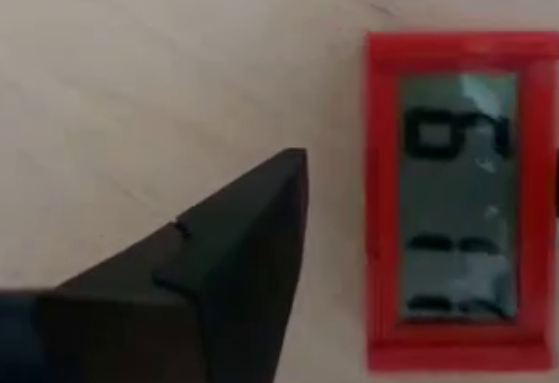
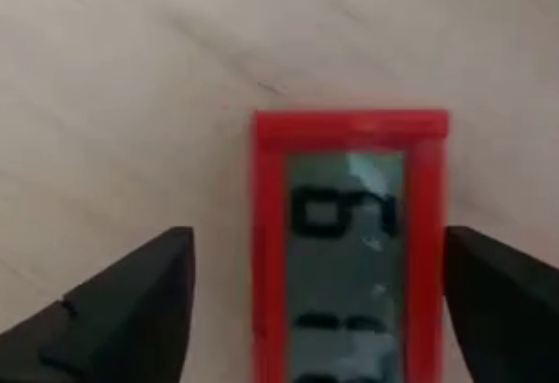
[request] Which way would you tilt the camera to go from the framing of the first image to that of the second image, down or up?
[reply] Up.
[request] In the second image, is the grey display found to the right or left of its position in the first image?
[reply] Left.
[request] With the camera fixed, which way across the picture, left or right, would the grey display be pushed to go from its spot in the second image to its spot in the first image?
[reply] Right.
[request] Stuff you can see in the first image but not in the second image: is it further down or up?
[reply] Down.
